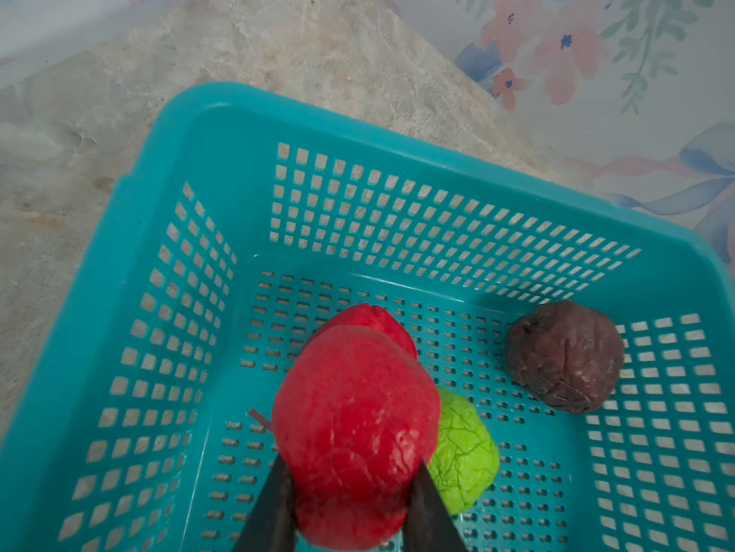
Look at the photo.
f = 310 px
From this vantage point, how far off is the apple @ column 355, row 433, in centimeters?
7.7 cm or so.
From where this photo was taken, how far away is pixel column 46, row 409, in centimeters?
The camera is 8.9 cm from pixel column 46, row 409.
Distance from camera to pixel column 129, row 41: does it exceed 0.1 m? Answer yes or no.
Yes.
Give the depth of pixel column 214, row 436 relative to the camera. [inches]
7.2 in or so.
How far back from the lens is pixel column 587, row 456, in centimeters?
The camera is 25.2 cm from pixel column 587, row 456.
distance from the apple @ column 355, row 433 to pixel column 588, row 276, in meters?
~0.250 m
